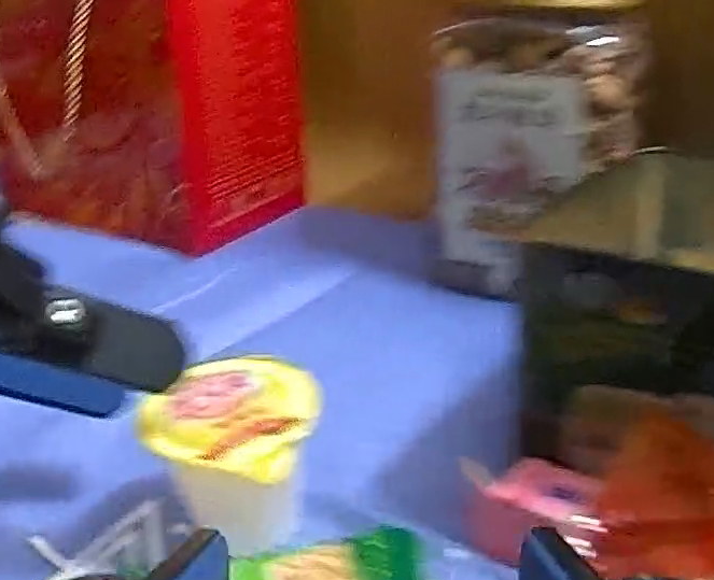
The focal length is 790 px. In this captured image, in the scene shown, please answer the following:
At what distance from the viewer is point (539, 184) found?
1.103 ft

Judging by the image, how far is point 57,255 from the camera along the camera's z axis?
0.413 m

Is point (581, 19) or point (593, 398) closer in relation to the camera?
point (593, 398)

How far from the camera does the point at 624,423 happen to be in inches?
7.59

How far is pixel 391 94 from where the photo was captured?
1.541 ft

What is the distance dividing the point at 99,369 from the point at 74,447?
9.6cm

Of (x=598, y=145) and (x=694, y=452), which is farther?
(x=598, y=145)

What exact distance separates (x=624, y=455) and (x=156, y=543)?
13.0 centimetres

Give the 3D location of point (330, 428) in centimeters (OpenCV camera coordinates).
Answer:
(-0.9, 4.6, 26.5)

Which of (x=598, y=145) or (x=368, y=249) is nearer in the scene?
(x=598, y=145)

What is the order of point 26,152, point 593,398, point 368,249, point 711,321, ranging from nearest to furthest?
point 711,321 < point 593,398 < point 368,249 < point 26,152

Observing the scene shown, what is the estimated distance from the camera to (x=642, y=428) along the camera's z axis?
0.187m

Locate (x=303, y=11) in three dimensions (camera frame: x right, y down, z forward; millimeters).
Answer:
(-34, -176, 483)

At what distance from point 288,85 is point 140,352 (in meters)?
0.312

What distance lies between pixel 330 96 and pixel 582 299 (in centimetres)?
33.4

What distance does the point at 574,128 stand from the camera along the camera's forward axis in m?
0.321

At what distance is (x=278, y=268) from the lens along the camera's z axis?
1.297 feet

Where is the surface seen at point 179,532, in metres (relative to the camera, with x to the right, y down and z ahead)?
(-0.051, 0.069, 0.220)

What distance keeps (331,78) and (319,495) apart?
12.64 inches

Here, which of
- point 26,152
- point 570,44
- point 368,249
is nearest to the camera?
point 570,44

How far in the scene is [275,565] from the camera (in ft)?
0.601

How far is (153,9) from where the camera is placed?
0.382m

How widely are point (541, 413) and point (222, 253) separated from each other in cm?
24.7
